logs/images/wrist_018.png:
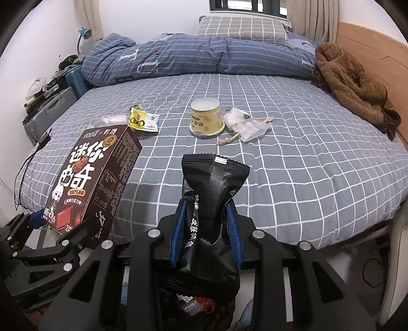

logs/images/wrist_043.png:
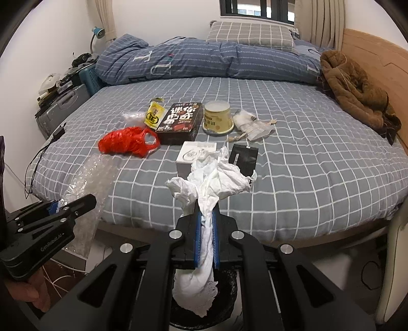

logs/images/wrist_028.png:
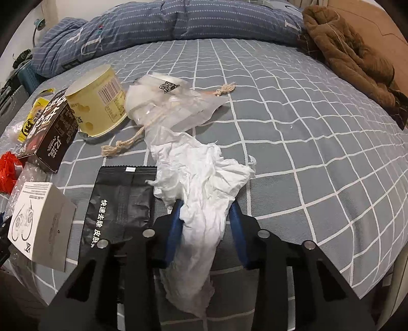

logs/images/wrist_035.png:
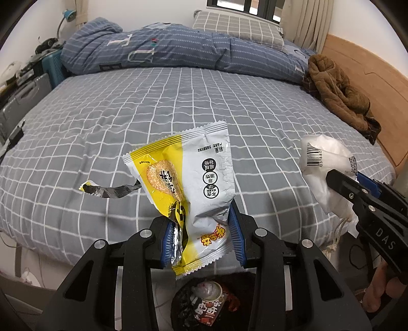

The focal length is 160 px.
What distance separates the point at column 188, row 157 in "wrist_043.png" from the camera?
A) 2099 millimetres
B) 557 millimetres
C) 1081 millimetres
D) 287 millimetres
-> D)
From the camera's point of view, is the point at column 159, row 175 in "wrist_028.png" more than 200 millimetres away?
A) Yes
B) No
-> B)
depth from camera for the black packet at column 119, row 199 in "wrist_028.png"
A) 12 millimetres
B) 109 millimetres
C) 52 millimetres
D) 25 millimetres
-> B)
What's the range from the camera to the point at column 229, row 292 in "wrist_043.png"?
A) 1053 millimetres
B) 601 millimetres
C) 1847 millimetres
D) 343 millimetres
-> D)
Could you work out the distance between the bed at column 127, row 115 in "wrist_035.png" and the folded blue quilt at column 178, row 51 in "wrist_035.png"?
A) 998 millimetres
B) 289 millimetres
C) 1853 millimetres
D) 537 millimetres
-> D)
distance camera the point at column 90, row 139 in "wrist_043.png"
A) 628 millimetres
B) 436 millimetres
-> B)
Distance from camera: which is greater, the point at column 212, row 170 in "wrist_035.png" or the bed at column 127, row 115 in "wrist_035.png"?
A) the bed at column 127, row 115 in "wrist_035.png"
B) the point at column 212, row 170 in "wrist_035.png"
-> A)
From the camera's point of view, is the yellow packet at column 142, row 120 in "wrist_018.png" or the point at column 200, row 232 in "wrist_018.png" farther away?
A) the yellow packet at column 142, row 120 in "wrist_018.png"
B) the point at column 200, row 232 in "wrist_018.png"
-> A)
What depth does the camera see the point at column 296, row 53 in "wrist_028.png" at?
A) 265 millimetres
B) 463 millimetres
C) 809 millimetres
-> B)
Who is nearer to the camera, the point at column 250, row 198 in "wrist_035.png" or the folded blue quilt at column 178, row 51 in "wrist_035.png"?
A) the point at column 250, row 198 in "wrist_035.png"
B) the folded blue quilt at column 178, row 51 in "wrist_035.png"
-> A)
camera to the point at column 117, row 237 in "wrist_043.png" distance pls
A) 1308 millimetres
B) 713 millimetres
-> B)
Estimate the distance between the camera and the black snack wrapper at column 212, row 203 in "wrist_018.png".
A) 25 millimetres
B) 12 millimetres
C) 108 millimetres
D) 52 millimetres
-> C)
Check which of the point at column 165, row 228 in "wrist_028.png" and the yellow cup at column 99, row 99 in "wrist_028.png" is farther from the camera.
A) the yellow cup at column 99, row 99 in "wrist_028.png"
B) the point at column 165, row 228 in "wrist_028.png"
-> A)
